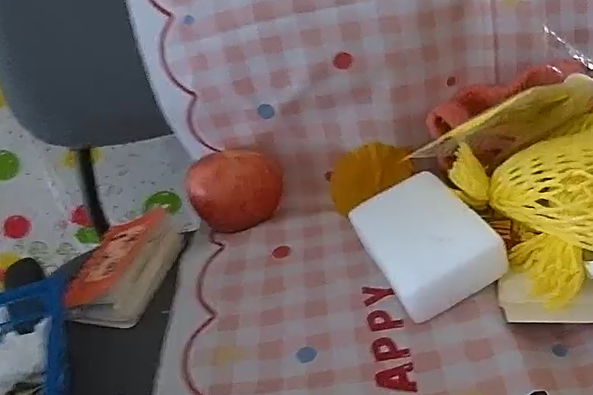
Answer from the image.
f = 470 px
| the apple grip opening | 3.2 inches |
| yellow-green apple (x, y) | not visible |
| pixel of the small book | 125,264 |
